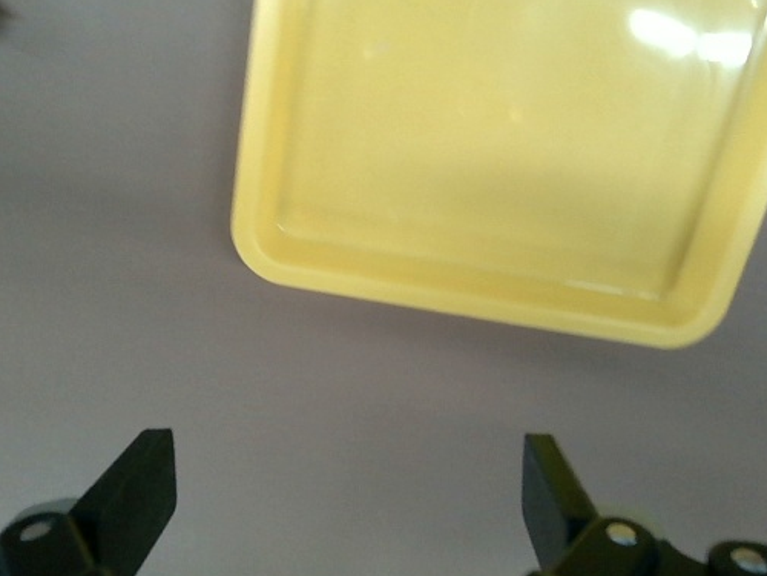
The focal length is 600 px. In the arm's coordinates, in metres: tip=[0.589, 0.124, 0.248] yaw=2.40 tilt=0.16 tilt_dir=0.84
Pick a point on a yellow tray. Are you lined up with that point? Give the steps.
Yellow tray: at (531, 82)
Spot straight below the gripper: (372, 215)
Error right in the image ≈ 0.104 m
Error up in the image ≈ 0.087 m
Image right, in the arm's axes = (cos(yaw), sin(yaw)) = (cos(2.40), sin(2.40)) = (-0.737, 0.675)
Image up, in the arm's axes = (-sin(yaw), cos(yaw)) = (-0.675, -0.737)
Move = error right × image right + error up × image up = 0.104 × (-0.737, 0.675) + 0.087 × (-0.675, -0.737) = (-0.135, 0.006) m
Goal = tip + move = (0.589, 0.124) + (-0.135, 0.006) = (0.454, 0.130) m
Distance to move = √((-0.135)² + 0.006²) = 0.135 m
Lined up (within 0.02 m)? 0.135 ≥ 0.02, so no
